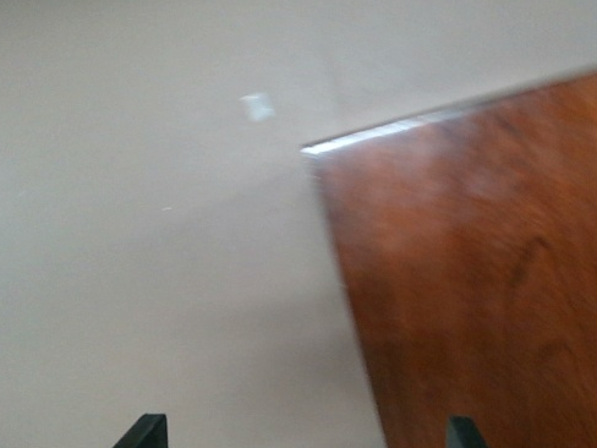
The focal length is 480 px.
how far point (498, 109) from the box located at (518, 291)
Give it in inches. 5.6 inches
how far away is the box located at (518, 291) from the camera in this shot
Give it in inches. 14.2 inches
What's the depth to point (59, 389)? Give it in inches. 25.1 inches
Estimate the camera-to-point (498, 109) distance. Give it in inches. 13.8 inches
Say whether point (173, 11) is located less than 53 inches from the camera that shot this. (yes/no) Yes
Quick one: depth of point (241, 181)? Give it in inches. 23.0 inches
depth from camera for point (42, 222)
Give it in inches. 24.2 inches
